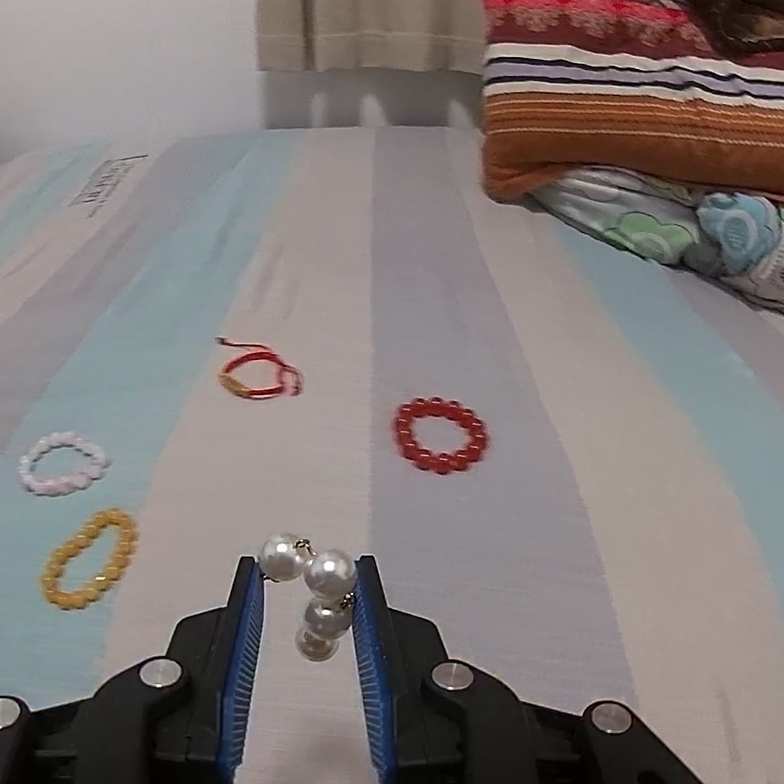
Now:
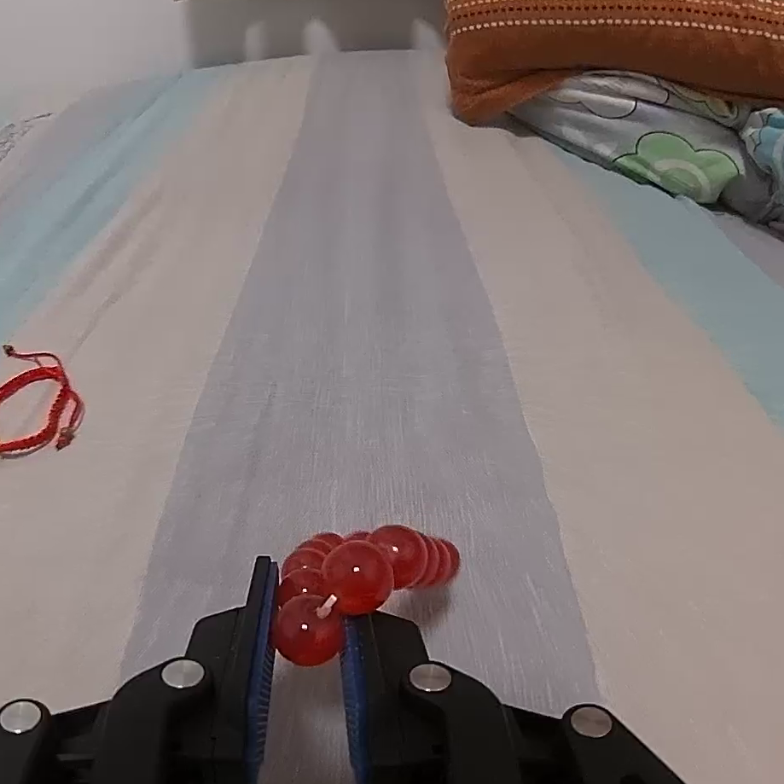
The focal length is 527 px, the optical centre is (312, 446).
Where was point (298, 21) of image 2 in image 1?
[355, 95]
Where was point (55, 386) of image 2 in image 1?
[271, 363]
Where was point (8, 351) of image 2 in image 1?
[222, 342]
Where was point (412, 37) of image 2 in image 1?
[447, 114]
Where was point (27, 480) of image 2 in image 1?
[278, 412]
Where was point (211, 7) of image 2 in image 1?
[286, 78]
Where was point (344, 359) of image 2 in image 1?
[443, 359]
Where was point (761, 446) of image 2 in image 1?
[672, 410]
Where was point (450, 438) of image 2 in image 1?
[503, 397]
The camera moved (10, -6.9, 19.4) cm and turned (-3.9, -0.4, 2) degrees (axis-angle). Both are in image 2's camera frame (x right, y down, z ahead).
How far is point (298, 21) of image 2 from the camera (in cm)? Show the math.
Match in image 1: (355, 95)
Lens distortion: too large to triangulate
Estimated depth ≈ 73.4 cm
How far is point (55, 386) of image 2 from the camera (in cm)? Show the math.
Match in image 1: (271, 363)
Lens distortion: too large to triangulate
Estimated depth ≈ 25.1 cm
